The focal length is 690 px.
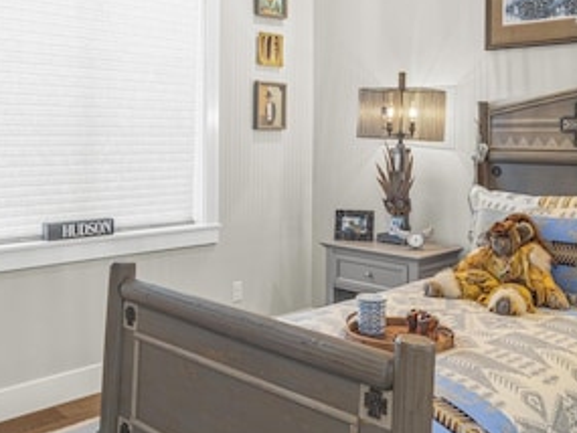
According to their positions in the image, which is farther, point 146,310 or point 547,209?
point 547,209

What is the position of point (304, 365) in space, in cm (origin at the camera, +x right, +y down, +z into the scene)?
(4, 32, 155)

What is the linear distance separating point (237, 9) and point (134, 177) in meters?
1.16

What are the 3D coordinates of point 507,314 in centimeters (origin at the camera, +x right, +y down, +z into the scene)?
(78, 34, 248)

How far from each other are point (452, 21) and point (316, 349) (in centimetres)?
265

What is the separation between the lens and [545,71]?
10.8 feet

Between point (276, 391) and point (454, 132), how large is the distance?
2.41 metres

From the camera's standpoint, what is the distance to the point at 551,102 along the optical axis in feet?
10.6

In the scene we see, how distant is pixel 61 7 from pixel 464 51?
2.05 m

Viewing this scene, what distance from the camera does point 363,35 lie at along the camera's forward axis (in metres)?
4.08

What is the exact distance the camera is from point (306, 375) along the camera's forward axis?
1.55m

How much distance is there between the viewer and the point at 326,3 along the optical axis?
4256 mm

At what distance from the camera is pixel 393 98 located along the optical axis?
11.9 ft

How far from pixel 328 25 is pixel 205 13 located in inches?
34.2

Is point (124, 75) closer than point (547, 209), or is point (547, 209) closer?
point (547, 209)

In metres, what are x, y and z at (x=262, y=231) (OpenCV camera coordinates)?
(-0.16, 0.08, 4.20)

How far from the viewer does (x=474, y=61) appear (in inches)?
140

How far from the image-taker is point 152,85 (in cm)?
363

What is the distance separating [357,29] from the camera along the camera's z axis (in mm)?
4103

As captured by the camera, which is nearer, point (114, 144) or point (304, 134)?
point (114, 144)

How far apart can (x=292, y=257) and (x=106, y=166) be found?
1.41m

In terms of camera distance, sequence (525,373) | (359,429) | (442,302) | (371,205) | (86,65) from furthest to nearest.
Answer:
(371,205), (86,65), (442,302), (525,373), (359,429)

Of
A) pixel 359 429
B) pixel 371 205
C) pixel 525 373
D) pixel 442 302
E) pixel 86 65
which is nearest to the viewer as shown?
pixel 359 429
